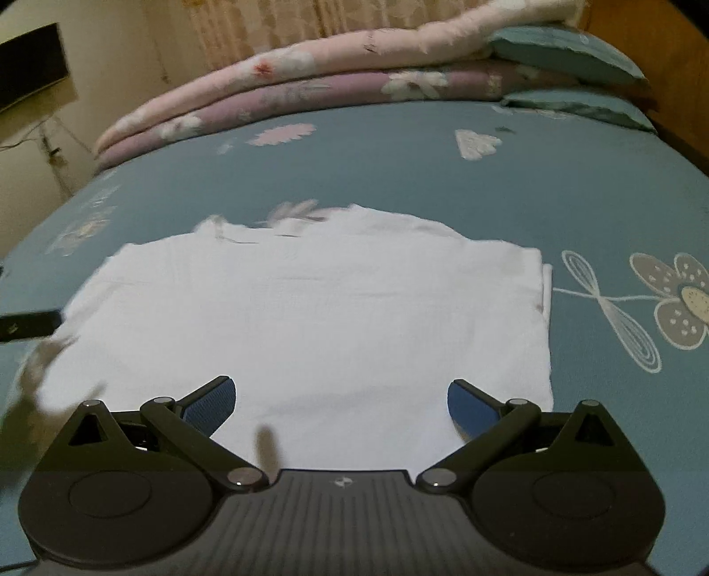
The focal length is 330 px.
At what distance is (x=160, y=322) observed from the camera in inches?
9.97

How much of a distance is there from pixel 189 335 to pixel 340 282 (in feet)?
0.403

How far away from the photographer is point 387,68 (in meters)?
0.669

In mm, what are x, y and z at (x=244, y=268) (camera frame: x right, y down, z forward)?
(-86, -32, 282)

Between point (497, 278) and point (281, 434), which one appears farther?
point (497, 278)

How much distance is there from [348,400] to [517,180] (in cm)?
31.6

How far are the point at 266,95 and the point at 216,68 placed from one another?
1923 mm

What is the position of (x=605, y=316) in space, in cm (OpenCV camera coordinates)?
(18.3, 0.8, 17.6)

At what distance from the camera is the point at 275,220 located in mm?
341

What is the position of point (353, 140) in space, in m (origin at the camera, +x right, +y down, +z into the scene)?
(0.018, -0.269, 0.495)

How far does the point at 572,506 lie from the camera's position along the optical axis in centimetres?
3.9

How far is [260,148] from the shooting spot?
0.570m

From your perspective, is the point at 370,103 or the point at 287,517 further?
the point at 370,103

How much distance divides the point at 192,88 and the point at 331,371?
1.101 metres

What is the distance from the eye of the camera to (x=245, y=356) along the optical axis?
207mm

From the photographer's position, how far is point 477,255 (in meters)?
0.229

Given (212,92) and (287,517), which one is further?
(212,92)

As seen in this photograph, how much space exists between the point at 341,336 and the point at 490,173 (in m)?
0.284

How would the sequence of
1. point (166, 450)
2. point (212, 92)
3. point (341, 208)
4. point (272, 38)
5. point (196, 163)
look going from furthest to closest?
1. point (272, 38)
2. point (212, 92)
3. point (196, 163)
4. point (341, 208)
5. point (166, 450)

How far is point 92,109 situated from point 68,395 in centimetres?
214.1

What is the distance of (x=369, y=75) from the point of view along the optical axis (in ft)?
2.231

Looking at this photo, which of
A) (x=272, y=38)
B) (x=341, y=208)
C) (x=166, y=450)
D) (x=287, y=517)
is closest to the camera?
(x=287, y=517)

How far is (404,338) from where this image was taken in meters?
0.190
